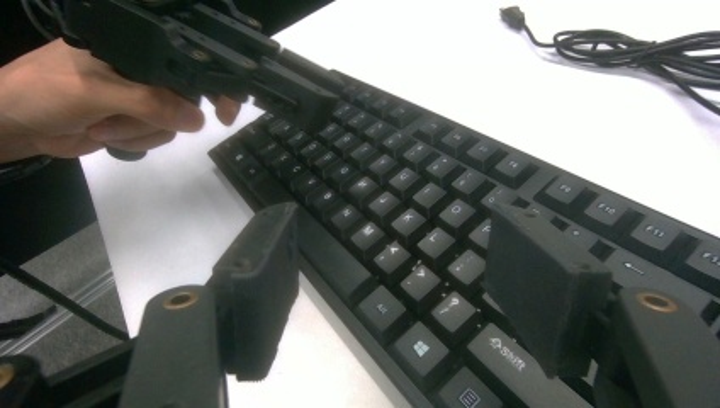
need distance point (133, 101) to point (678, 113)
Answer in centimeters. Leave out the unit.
30.7

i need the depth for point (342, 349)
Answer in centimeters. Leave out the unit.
17.0

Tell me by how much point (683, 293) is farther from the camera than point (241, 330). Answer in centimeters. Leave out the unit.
6.0

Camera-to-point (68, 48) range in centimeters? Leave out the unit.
19.8

